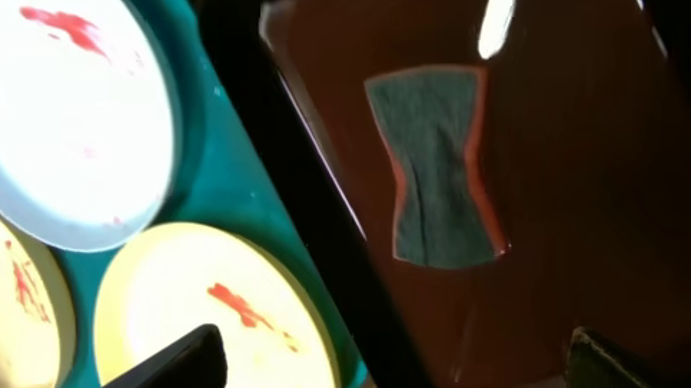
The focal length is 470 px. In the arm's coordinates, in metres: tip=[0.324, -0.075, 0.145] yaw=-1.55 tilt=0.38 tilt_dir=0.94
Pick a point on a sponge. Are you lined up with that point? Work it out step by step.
Sponge: pixel (438, 171)
Where the gripper would land: (476, 207)
Gap right in the image ≈ -0.018 m
Gap up in the image ≈ 0.016 m
Image right, in the arm's axes = (cos(yaw), sin(yaw)) = (cos(-1.55), sin(-1.55)) = (0.021, -1.000)
Image up, in the arm's axes = (-sin(yaw), cos(yaw)) = (1.000, 0.021)
Move = gap right * image right + gap up * image up = -0.018 * (0.021, -1.000) + 0.016 * (1.000, 0.021) = (0.016, 0.018) m
New position = tip + move = (0.324, -0.075) + (0.016, 0.018) = (0.340, -0.057) m
Distance to move = sqrt(0.016^2 + 0.018^2) = 0.024 m
Lined up (within 0.02 m)? 0.024 >= 0.02, so no
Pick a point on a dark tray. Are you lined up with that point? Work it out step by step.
Dark tray: pixel (627, 141)
Where the gripper would land: (476, 207)
Gap right in the image ≈ 0.062 m
Gap up in the image ≈ 0.031 m
Image right, in the arm's axes = (cos(yaw), sin(yaw)) = (cos(-1.55), sin(-1.55)) = (0.021, -1.000)
Image up, in the arm's axes = (-sin(yaw), cos(yaw)) = (1.000, 0.021)
Move = gap right * image right + gap up * image up = 0.062 * (0.021, -1.000) + 0.031 * (1.000, 0.021) = (0.032, -0.061) m
New position = tip + move = (0.324, -0.075) + (0.032, -0.061) = (0.356, -0.136) m
Distance to move = sqrt(0.032^2 + (-0.061)^2) = 0.069 m
Lined up (within 0.02 m)? 0.069 >= 0.02, so no
